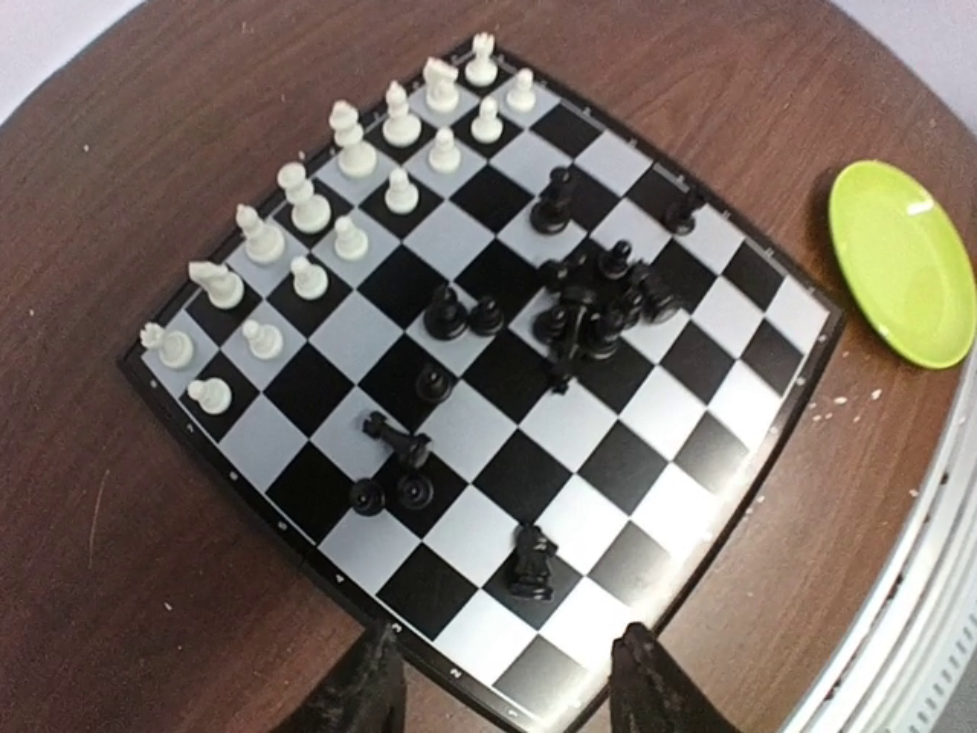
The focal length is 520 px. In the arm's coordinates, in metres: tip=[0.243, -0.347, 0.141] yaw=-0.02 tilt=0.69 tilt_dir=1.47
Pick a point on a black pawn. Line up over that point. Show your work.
Black pawn: pixel (551, 213)
Where the gripper would land: (488, 581)
Offset right in the image ≈ 0.027 m
Offset up in the image ≈ 0.166 m
Image right, in the arm's axes = (cos(yaw), sin(yaw)) = (cos(-0.02), sin(-0.02)) = (1.000, -0.020)
Image up, in the arm's axes = (-sin(yaw), cos(yaw)) = (0.020, 1.000)
Move = offset right * image right + offset up * image up = 0.027 * (1.000, -0.020) + 0.166 * (0.020, 1.000) = (0.030, 0.165) m
New position = tip + move = (0.243, -0.347) + (0.030, 0.165) = (0.273, -0.182) m
Distance to move = sqrt(0.030^2 + 0.165^2) = 0.168 m
Lined up already (within 0.02 m)? 0.168 >= 0.02, so no
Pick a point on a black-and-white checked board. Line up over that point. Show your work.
Black-and-white checked board: pixel (635, 466)
Where the gripper would land: (488, 581)
Offset right in the image ≈ 0.064 m
Offset up in the image ≈ 0.048 m
Image right, in the arm's axes = (cos(yaw), sin(yaw)) = (cos(-0.02), sin(-0.02)) = (1.000, -0.020)
Image up, in the arm's axes = (-sin(yaw), cos(yaw)) = (0.020, 1.000)
Move = offset right * image right + offset up * image up = 0.064 * (1.000, -0.020) + 0.048 * (0.020, 1.000) = (0.065, 0.047) m
New position = tip + move = (0.243, -0.347) + (0.065, 0.047) = (0.308, -0.300) m
Distance to move = sqrt(0.065^2 + 0.047^2) = 0.080 m
Lined up already (within 0.02 m)? 0.080 >= 0.02, so no
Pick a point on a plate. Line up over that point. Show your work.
Plate: pixel (901, 252)
Where the gripper would land: (488, 581)
Offset right in the image ≈ 0.282 m
Offset up in the image ≈ 0.188 m
Image right, in the arm's axes = (cos(yaw), sin(yaw)) = (cos(-0.02), sin(-0.02)) = (1.000, -0.020)
Image up, in the arm's axes = (-sin(yaw), cos(yaw)) = (0.020, 1.000)
Move = offset right * image right + offset up * image up = 0.282 * (1.000, -0.020) + 0.188 * (0.020, 1.000) = (0.286, 0.182) m
New position = tip + move = (0.243, -0.347) + (0.286, 0.182) = (0.529, -0.165) m
Distance to move = sqrt(0.286^2 + 0.182^2) = 0.339 m
Lined up already (within 0.02 m)? 0.339 >= 0.02, so no
